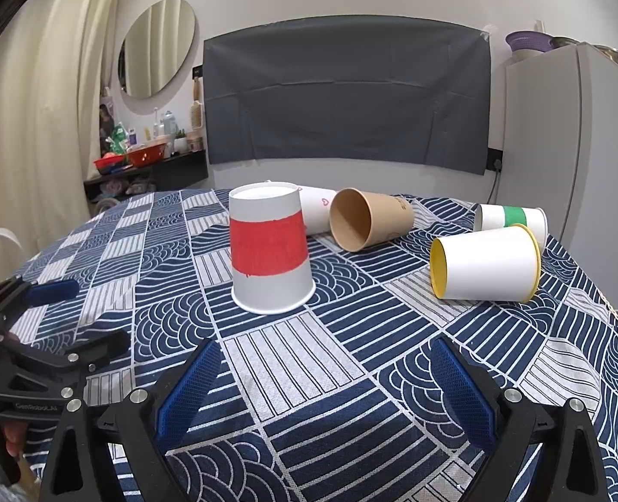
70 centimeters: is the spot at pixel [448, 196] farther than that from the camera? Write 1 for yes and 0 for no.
1
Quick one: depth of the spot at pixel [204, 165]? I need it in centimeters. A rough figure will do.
About 110 centimeters.
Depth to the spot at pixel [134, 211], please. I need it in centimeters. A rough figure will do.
About 51 centimeters.
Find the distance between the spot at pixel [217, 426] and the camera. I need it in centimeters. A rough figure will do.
About 12 centimeters.
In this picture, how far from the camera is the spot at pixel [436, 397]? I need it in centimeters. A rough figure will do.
About 13 centimeters.
